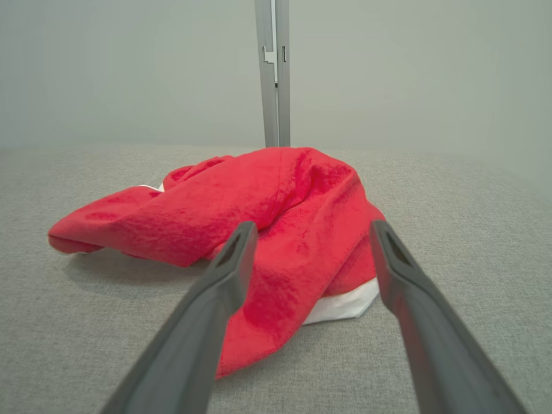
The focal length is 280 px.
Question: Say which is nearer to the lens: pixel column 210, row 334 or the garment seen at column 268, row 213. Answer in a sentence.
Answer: Between pixel column 210, row 334 and the garment seen at column 268, row 213, the one more in the foreground is pixel column 210, row 334.

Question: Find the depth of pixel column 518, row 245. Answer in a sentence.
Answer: Relative to the camera, pixel column 518, row 245 sits at a depth of 26.9 cm.

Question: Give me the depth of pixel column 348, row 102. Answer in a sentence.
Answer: The camera sees pixel column 348, row 102 at a depth of 74.9 cm.

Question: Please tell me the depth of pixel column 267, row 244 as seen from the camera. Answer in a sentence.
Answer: The distance between the lens and pixel column 267, row 244 is 22.6 cm.

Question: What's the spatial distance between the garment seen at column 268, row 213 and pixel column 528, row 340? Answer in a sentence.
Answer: The garment seen at column 268, row 213 and pixel column 528, row 340 sit about 22.1 cm from each other.

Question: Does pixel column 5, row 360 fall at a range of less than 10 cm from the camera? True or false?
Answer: false

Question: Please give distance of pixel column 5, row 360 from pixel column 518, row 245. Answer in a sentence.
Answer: The 3D distance between pixel column 5, row 360 and pixel column 518, row 245 comes to 44.9 cm.

